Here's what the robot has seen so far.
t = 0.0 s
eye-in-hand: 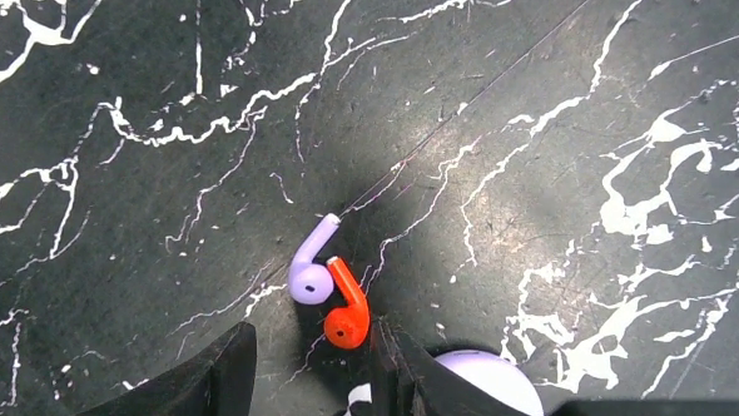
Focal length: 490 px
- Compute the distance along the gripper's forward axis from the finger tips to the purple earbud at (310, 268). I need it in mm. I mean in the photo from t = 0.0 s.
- 29 mm
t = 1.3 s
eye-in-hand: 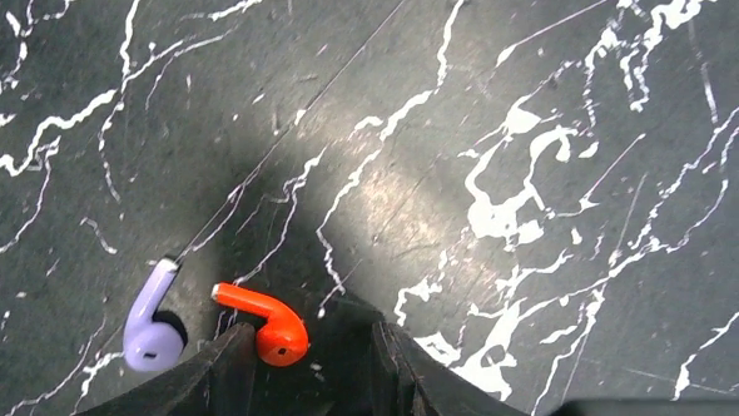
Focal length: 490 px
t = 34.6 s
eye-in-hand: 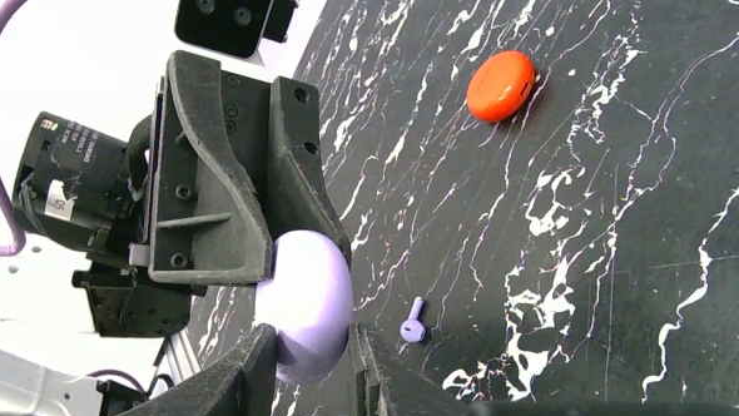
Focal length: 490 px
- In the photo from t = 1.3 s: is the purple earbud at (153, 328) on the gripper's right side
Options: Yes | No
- No
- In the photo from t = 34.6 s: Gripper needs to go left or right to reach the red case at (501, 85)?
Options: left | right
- right
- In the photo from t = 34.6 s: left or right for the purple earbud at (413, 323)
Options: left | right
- right
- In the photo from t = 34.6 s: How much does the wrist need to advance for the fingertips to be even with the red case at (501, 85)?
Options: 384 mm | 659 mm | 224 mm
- 224 mm
